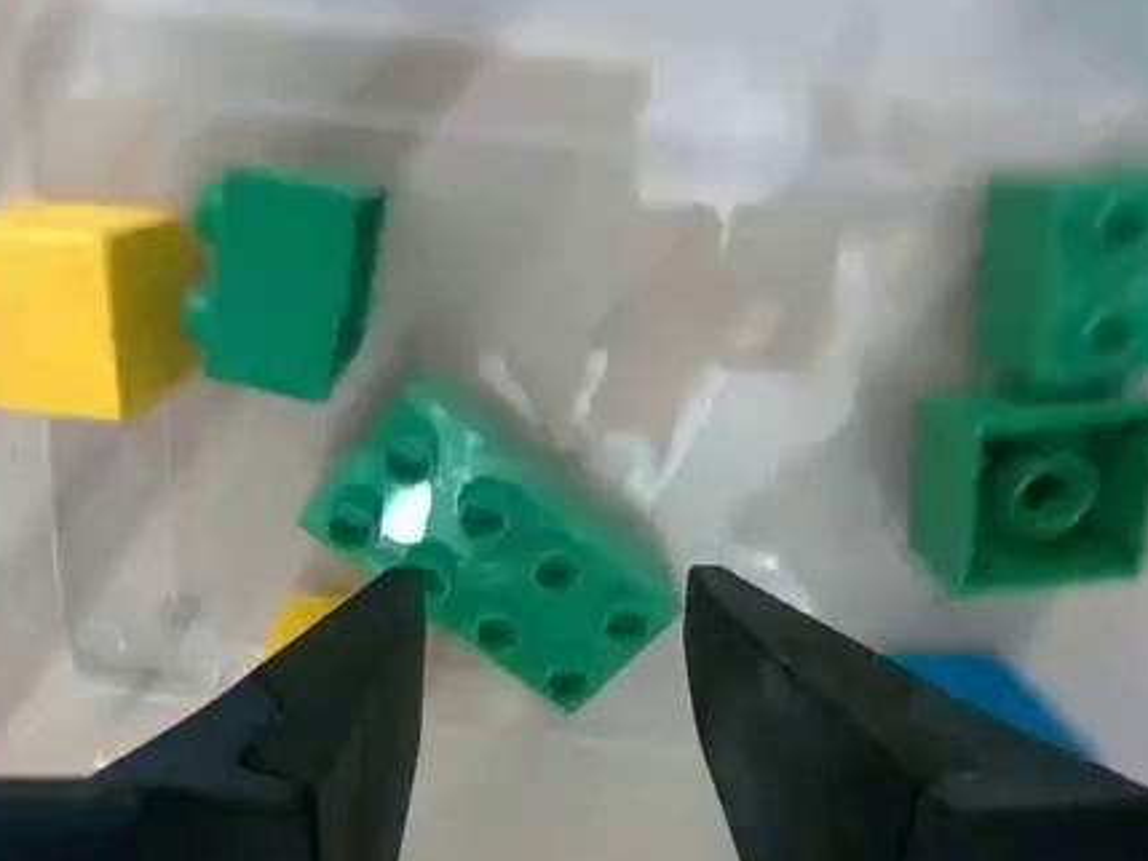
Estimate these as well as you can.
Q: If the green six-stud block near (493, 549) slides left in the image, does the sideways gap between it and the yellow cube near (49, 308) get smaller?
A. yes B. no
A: A. yes
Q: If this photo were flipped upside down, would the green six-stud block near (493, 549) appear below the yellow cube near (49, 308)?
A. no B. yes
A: A. no
